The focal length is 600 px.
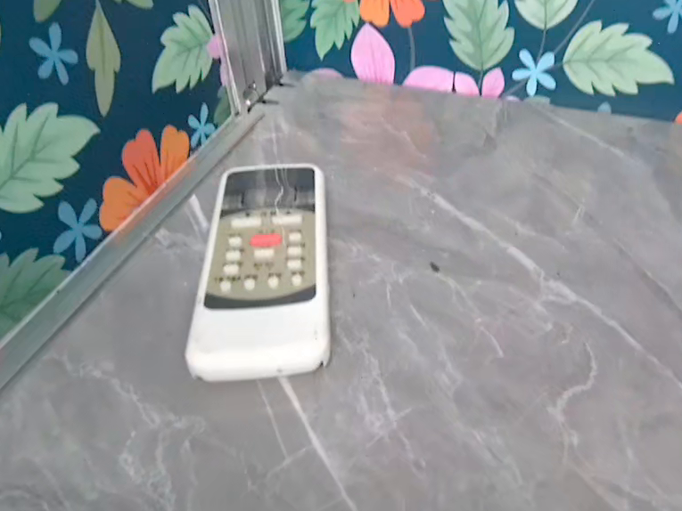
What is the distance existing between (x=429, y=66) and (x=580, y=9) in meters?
0.120

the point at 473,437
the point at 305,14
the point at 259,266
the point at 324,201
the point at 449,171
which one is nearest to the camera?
the point at 473,437

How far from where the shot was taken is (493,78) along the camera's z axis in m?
0.450

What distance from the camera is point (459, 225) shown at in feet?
1.011

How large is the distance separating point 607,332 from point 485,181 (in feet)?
0.407

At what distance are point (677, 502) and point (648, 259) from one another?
0.414 feet

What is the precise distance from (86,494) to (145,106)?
270 millimetres

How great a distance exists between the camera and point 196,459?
0.221 metres

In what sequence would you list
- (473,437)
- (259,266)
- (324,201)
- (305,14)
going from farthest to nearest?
(305,14) > (324,201) > (259,266) > (473,437)

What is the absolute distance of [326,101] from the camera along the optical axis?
425 mm

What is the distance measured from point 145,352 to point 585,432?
17.8cm

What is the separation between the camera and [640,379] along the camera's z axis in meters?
0.222

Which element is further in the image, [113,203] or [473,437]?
[113,203]

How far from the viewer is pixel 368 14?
1.517ft

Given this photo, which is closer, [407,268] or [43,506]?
[43,506]

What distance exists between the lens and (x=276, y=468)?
214mm

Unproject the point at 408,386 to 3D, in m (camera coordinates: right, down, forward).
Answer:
(0.028, 0.049, 0.234)

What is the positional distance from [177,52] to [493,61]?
225 mm

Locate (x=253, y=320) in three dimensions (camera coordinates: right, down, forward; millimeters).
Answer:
(-33, 25, 248)

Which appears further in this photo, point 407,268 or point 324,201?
point 324,201

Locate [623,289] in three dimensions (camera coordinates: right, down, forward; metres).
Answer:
(0.132, 0.015, 0.260)

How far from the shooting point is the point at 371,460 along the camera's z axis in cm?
21.1

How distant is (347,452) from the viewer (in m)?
0.215
